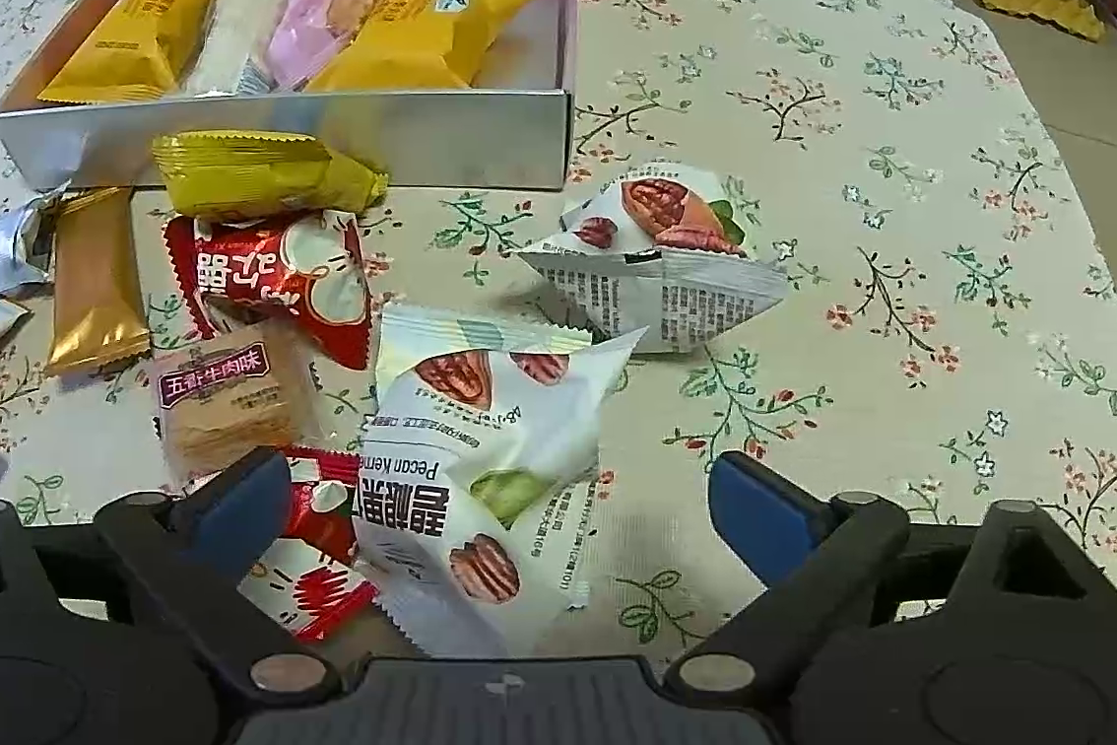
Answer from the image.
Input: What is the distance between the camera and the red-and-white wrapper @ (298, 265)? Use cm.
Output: 21.4 centimetres.
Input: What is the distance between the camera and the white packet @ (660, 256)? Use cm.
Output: 19.9 centimetres.
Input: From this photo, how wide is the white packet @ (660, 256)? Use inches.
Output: I'd put it at 2.1 inches.
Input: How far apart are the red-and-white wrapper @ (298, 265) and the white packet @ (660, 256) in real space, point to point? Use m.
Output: Roughly 0.106 metres in a straight line.
